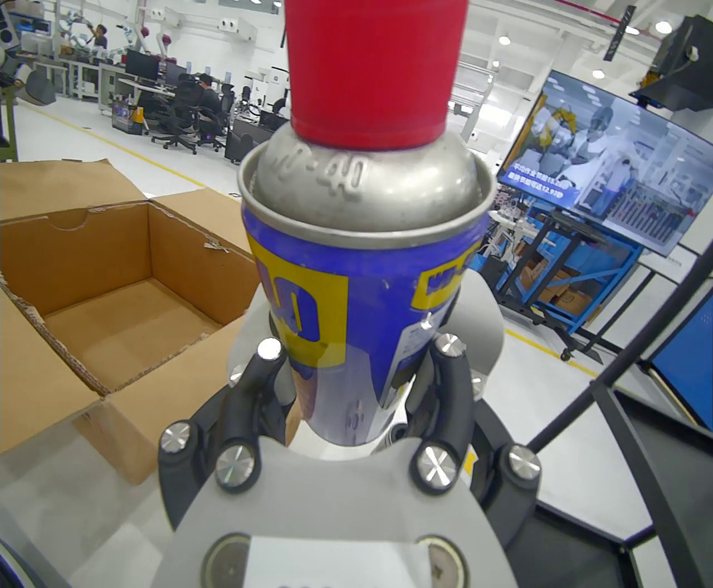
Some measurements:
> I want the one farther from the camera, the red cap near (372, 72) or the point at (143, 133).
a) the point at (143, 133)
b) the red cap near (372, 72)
a)
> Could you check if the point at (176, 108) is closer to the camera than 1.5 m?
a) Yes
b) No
b)
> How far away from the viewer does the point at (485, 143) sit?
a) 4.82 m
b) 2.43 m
a)
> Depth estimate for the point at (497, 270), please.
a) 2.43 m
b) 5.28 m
a)
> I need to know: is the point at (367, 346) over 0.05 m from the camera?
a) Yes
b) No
a)
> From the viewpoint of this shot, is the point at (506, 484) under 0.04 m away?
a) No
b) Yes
a)
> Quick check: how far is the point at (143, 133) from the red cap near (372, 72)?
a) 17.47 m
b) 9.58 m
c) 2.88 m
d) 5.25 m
d)
